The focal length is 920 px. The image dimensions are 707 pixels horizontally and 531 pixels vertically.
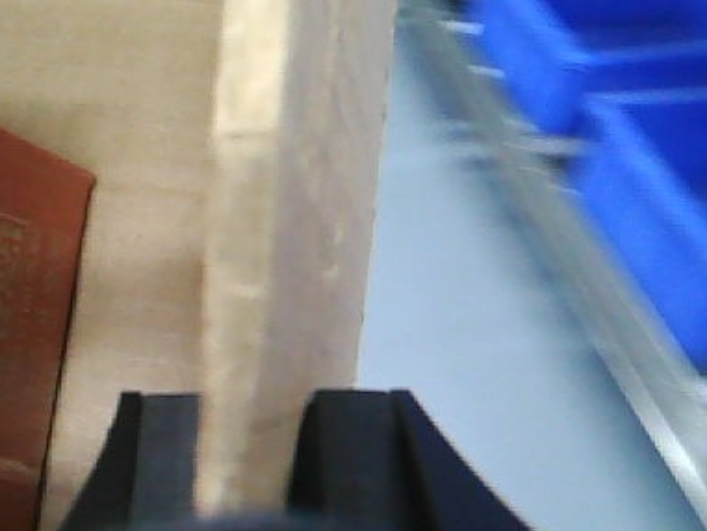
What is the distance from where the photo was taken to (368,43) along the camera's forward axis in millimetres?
145

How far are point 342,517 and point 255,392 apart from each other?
15 mm

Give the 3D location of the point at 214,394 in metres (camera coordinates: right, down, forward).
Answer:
(-0.012, 0.012, 0.083)

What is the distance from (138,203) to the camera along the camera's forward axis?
0.272 meters

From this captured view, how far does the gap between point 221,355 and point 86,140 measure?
0.208m

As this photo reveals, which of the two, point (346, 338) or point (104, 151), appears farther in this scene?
point (104, 151)

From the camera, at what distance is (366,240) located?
16.7 cm

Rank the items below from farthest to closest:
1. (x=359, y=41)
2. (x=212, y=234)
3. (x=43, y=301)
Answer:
(x=43, y=301) > (x=359, y=41) > (x=212, y=234)

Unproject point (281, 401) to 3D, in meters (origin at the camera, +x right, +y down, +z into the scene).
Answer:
(-0.007, 0.014, 0.094)

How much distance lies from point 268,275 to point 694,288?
1.103 meters

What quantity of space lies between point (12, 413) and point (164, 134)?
0.307ft

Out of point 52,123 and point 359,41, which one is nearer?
point 359,41

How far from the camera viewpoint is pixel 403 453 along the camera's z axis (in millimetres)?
99

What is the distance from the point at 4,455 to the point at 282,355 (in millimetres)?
169

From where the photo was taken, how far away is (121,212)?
271mm

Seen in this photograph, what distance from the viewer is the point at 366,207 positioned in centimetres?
16.3

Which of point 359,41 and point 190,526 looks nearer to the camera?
point 190,526

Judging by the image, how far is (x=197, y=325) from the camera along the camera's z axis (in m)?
0.263

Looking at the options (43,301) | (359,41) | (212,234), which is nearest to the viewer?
(212,234)

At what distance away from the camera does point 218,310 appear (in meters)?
0.082

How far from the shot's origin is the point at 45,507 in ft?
0.832

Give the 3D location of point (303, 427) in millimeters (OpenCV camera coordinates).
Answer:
(-6, 18, 103)

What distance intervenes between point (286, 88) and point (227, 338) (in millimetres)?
23
